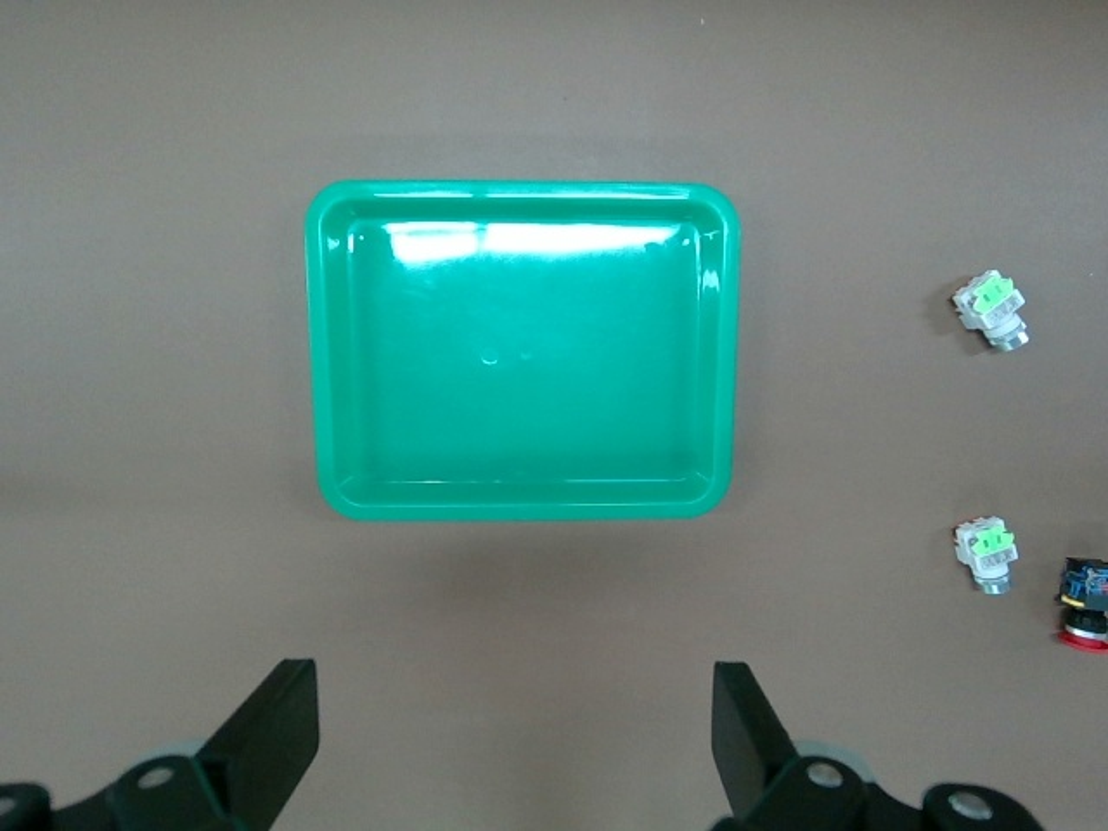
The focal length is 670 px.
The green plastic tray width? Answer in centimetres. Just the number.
33.2
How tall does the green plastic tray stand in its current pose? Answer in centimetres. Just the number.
3.5
